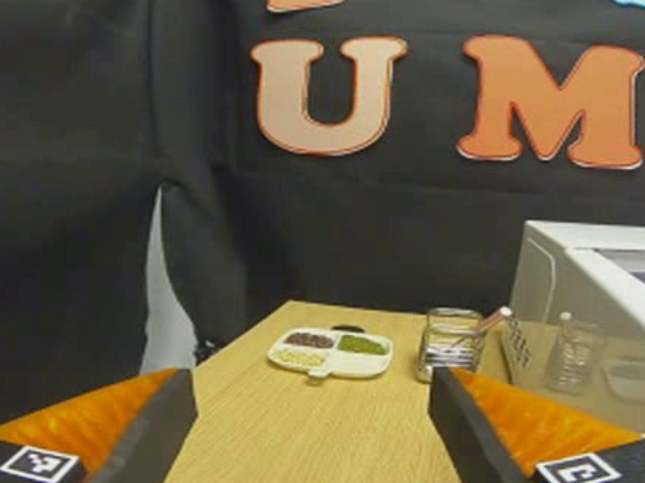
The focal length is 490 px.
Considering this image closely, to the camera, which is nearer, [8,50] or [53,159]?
[8,50]

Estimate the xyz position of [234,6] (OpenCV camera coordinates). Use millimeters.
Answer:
(-203, -612, 967)

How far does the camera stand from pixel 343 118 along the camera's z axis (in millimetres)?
920

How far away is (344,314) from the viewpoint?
900mm

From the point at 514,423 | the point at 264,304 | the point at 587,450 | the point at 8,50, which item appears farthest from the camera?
the point at 264,304

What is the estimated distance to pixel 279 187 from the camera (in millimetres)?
983

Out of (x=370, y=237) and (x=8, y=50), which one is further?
(x=370, y=237)

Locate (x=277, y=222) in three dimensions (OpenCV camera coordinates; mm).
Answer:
(-95, -46, 1005)

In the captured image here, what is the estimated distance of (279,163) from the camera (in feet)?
3.190

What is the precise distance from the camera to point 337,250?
3.229 ft

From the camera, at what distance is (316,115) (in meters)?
0.933

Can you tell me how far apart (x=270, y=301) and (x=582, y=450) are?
102.7cm

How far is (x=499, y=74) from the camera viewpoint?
82.7 cm

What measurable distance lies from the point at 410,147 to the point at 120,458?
874mm

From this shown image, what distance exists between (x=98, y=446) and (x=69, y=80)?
2.933 feet

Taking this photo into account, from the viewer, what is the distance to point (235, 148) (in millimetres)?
1006

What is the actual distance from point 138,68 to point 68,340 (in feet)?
2.303

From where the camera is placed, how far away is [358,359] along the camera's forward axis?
66.9cm

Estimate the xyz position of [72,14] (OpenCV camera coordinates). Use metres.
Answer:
(-0.494, -0.496, 0.747)

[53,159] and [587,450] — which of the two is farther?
[53,159]

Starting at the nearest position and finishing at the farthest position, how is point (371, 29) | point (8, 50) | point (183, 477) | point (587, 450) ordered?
point (587, 450) < point (183, 477) < point (8, 50) < point (371, 29)

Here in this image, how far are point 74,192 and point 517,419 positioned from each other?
880 millimetres

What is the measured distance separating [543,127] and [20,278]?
3.314ft
